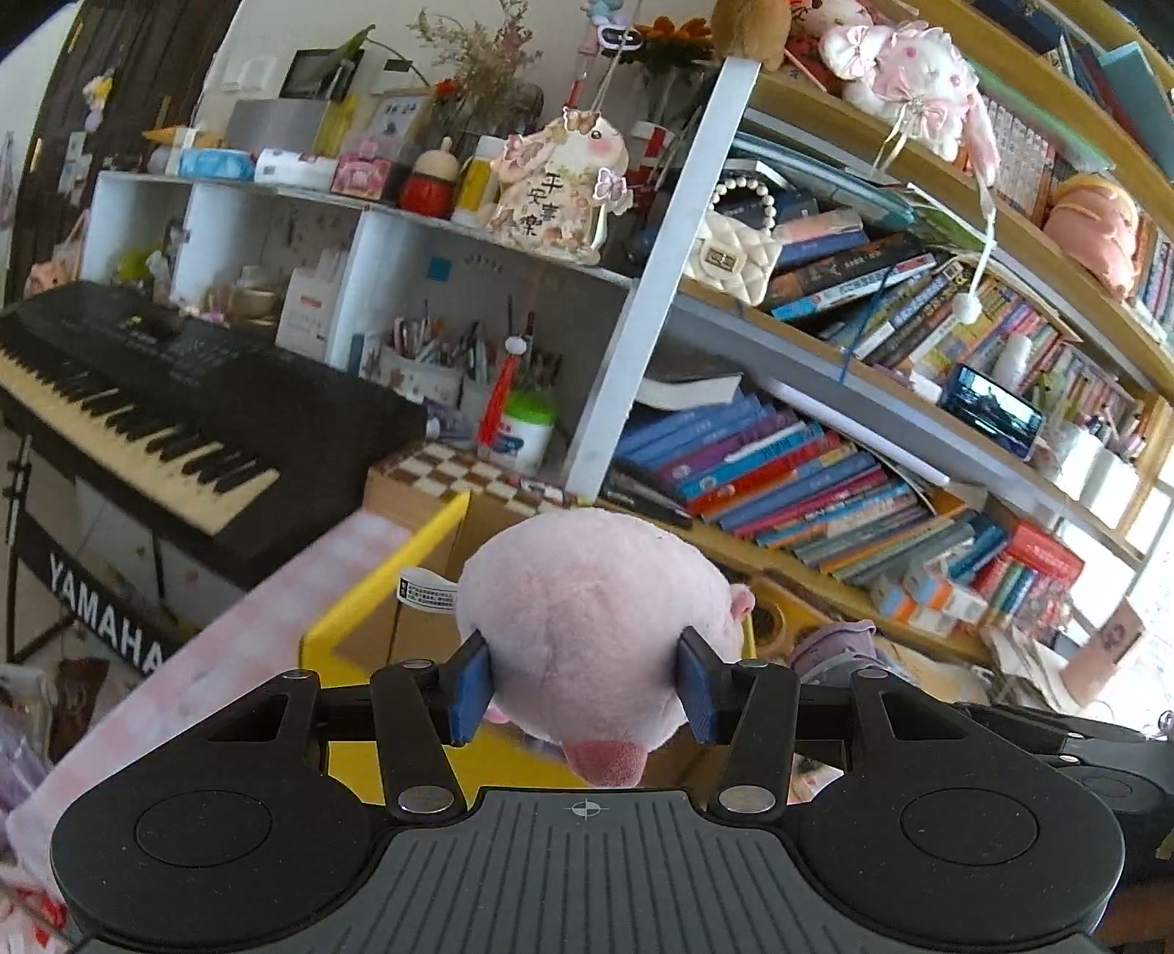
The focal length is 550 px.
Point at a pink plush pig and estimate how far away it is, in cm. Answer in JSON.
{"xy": [594, 623], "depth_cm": 12.7}
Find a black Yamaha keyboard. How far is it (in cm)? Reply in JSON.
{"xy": [147, 409], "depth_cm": 50.5}
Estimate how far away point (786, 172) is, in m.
0.531
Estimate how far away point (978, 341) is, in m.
0.599
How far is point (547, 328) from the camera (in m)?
0.869
